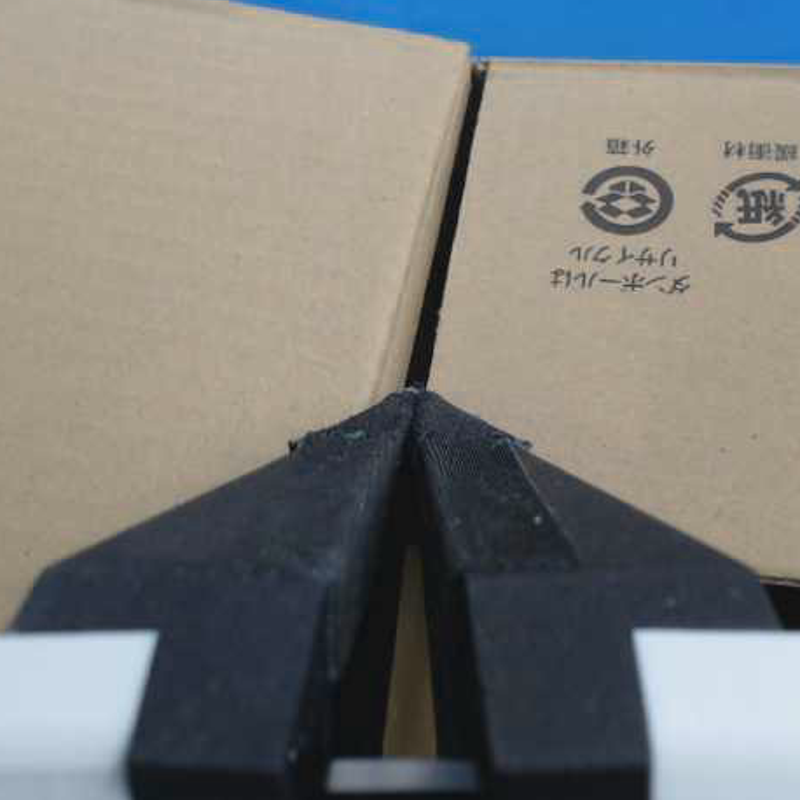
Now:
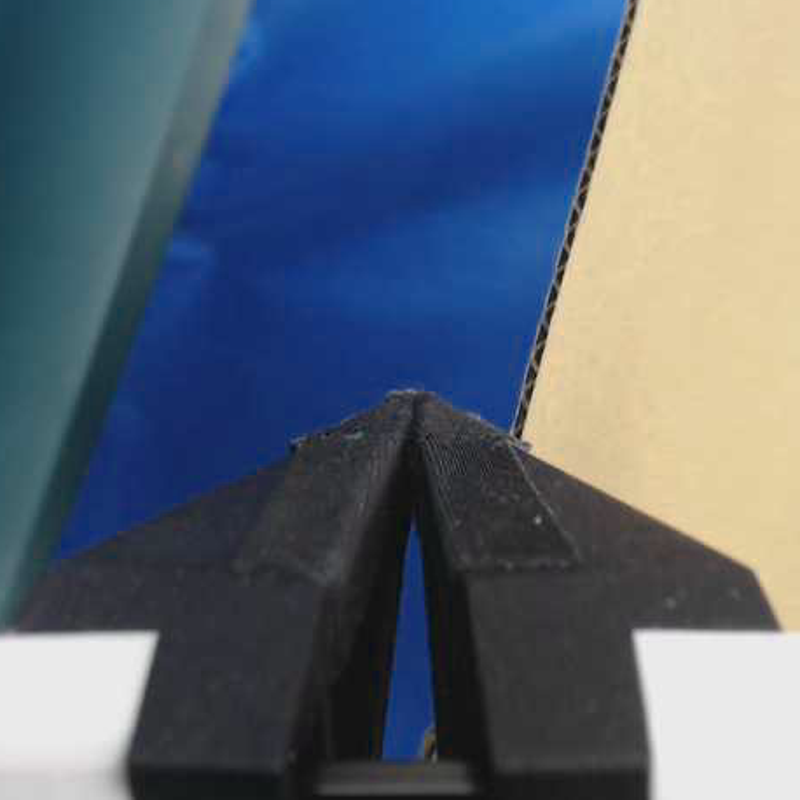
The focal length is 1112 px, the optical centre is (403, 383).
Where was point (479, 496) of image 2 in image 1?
on the gripper
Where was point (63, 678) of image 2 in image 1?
on the gripper
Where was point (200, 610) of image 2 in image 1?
on the gripper
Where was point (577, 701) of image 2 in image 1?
on the gripper
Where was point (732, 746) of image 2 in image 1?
on the gripper
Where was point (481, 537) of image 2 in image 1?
on the gripper
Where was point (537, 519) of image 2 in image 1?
on the gripper
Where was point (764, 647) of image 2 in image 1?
on the gripper
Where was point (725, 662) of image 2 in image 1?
on the gripper
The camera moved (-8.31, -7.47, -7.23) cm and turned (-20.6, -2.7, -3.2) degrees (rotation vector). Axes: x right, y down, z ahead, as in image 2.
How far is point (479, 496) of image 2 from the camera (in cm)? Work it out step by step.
Same point in image 1: it moves with the camera, so can't triangulate
Depth by eye ≈ 10.3 cm
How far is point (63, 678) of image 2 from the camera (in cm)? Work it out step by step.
Same point in image 1: it moves with the camera, so can't triangulate
Depth by eye ≈ 6.8 cm
